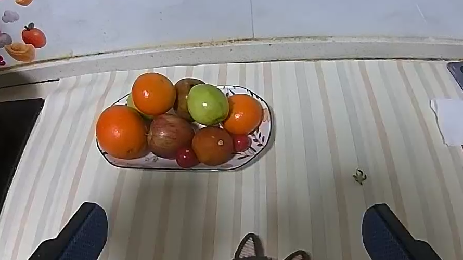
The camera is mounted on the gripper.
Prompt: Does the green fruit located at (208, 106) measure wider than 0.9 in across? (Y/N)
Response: Y.

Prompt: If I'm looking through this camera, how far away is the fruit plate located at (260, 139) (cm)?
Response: 46.0 cm.

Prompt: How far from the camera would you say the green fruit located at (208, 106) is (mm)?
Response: 417 mm.

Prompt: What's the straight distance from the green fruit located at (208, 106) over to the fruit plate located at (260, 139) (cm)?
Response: 9.4 cm.

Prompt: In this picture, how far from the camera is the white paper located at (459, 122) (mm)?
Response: 455 mm.

